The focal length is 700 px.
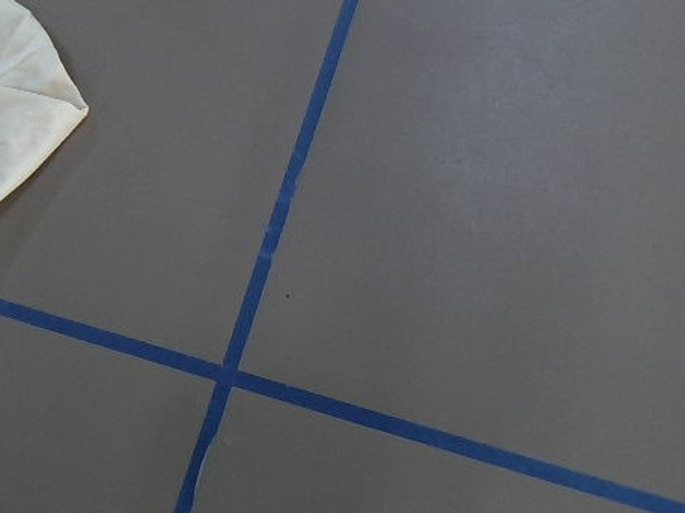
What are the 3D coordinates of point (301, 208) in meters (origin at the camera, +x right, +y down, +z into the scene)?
(-0.026, -0.031, 0.441)

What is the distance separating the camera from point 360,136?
451 millimetres

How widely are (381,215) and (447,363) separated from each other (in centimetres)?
9.9

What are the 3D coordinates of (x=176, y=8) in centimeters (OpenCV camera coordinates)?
(-11.4, -17.1, 47.7)

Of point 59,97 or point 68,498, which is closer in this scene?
point 68,498

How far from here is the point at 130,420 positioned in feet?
1.36

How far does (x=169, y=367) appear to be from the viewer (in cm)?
42.0

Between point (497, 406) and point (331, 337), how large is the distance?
105mm

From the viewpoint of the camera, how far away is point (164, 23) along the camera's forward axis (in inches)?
18.69

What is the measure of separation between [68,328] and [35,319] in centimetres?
2.3

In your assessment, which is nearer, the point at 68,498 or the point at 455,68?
the point at 68,498

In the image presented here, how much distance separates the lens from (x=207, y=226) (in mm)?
440

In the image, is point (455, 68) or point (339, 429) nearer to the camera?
point (339, 429)

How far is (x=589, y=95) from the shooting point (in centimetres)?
45.2

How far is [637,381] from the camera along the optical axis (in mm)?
410

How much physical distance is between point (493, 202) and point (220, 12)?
0.23 metres

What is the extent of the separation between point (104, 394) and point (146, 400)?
0.03 metres

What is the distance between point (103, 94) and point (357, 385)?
258mm

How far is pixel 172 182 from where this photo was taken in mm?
448

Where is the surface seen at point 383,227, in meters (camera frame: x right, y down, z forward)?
(0.025, -0.018, 0.436)

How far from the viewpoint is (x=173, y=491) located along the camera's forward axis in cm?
40.4
